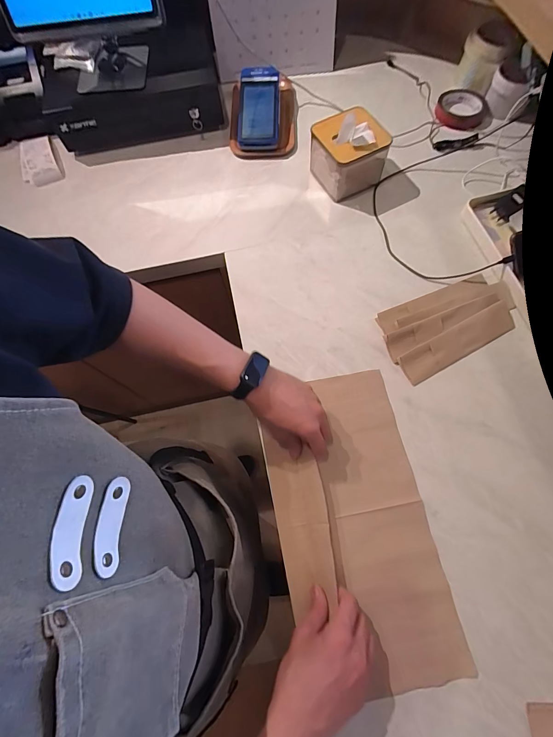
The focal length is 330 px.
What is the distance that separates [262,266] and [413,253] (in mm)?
272

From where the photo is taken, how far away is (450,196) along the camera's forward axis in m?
0.636

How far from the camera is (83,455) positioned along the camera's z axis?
0.218m

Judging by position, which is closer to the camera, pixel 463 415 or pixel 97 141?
pixel 463 415

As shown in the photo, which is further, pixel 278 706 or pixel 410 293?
pixel 410 293

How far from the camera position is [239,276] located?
1.950ft

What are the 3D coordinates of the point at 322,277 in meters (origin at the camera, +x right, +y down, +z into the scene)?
(0.082, -0.161, 0.591)

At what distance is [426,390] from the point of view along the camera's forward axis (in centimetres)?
51.4

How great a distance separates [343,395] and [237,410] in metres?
1.029

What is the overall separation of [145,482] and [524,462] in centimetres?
51.0

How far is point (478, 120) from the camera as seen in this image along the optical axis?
69.4 centimetres

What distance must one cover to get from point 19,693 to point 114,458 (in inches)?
4.88

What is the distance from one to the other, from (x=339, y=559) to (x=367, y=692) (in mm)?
147

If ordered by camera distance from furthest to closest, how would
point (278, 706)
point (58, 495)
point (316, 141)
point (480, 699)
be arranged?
point (316, 141) → point (480, 699) → point (278, 706) → point (58, 495)

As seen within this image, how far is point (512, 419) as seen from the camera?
1.645 ft

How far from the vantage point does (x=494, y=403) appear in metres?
0.508

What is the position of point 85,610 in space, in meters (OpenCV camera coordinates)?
(-0.107, 0.135, 0.187)

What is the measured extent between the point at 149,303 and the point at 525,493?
0.551 m

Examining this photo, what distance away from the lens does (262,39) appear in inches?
28.92

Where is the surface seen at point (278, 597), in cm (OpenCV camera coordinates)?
(0.7, 78.3, 113.9)

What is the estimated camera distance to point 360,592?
430mm

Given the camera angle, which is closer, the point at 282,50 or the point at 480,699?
the point at 480,699

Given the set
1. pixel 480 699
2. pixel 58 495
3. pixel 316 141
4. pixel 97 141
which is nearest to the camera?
pixel 58 495
